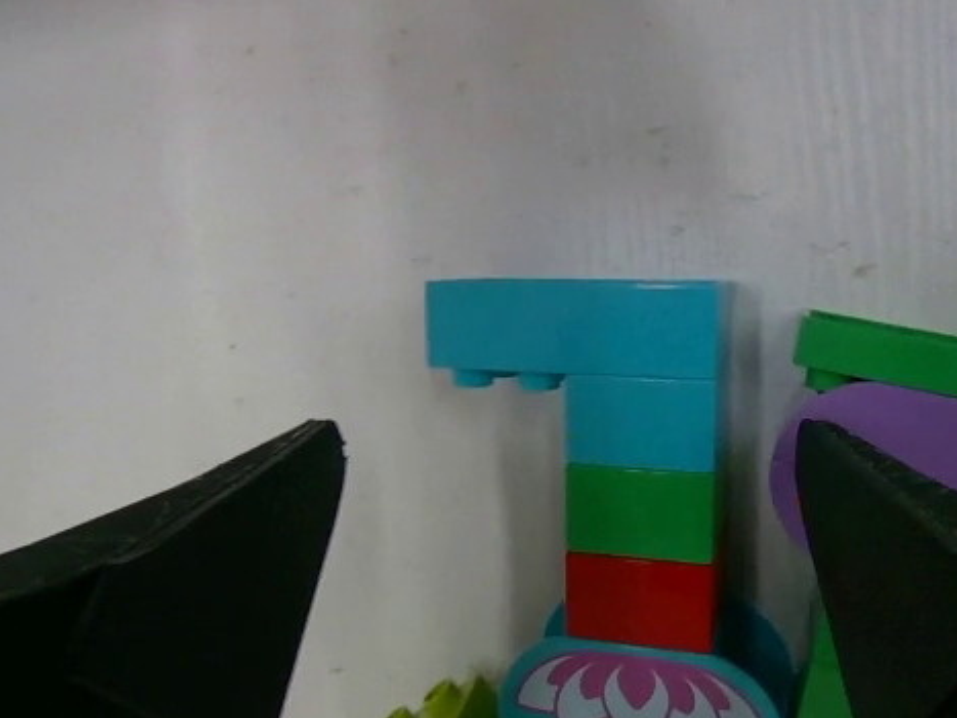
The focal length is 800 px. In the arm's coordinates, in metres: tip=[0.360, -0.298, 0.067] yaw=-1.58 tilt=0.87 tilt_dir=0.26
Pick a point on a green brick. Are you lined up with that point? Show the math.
Green brick: pixel (621, 513)
Where the gripper would land, going straight down: (594, 424)
Offset right in the picture ≈ 0.006 m
Offset up in the picture ≈ -0.019 m
Picture right, in the arm's axes = (cos(yaw), sin(yaw)) = (cos(-1.58), sin(-1.58)) = (-0.009, -1.000)
Picture up, in the arm's axes = (-sin(yaw), cos(yaw)) = (1.000, -0.009)
Move = offset right × picture right + offset up × picture up = 0.006 × (-0.009, -1.000) + (-0.019) × (1.000, -0.009) = (-0.019, -0.006) m
New position = tip + move = (0.360, -0.298) + (-0.019, -0.006) = (0.341, -0.304) m
Distance to move = √((-0.019)² + (-0.006)²) = 0.01992 m
Lined up (within 0.02 m)? 0.01992 < 0.02, so yes
